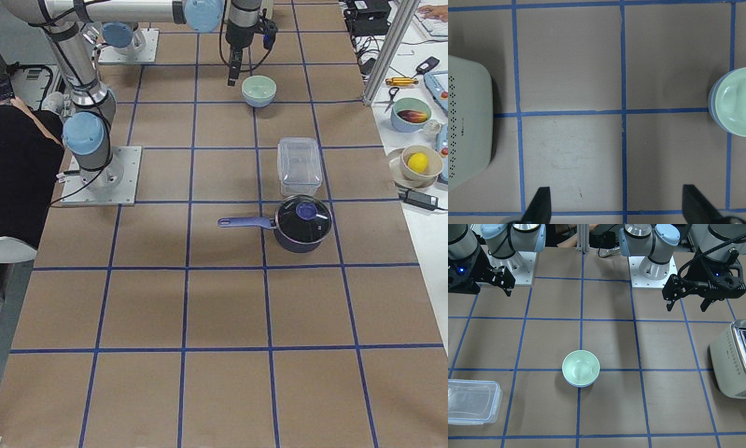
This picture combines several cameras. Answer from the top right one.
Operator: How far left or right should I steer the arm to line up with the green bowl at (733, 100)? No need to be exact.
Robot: right: 28 centimeters
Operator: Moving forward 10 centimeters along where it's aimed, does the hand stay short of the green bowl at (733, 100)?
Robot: yes
